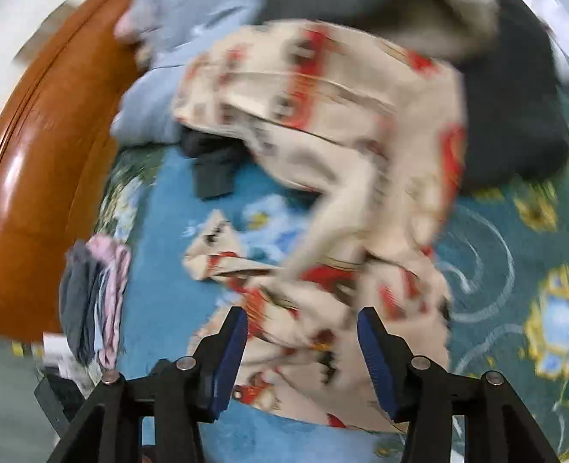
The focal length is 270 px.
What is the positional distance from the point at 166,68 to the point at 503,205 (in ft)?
1.935

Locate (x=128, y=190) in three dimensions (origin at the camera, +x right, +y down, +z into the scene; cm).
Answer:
(-44.3, -12.1, 65.1)

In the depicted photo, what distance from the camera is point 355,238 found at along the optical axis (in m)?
0.164

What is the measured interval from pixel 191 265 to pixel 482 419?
37.6 cm

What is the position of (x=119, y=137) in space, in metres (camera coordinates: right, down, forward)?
(-0.466, -0.266, 0.602)

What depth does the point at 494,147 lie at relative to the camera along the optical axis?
0.502ft

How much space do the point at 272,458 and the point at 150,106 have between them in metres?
0.627

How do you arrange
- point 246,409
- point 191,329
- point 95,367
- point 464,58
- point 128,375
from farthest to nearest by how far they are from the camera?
point 95,367
point 128,375
point 191,329
point 246,409
point 464,58

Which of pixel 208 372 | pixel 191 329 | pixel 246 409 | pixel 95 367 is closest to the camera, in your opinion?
pixel 208 372

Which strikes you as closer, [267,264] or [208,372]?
[208,372]

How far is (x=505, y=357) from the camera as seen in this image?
0.129 meters

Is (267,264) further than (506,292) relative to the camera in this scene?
Yes

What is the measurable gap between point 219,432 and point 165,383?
296 mm

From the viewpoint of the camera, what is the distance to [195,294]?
35.8 centimetres

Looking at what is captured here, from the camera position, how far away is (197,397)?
0.205 feet

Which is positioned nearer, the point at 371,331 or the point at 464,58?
the point at 371,331

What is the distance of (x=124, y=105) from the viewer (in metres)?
0.486

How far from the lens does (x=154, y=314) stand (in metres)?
0.414

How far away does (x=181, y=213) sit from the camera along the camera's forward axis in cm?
43.8

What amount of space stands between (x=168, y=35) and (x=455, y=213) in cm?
86.6

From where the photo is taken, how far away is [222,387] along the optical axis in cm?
7.1

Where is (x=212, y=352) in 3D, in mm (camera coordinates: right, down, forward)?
(-25, 41, 81)

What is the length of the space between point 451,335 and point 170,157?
583 mm
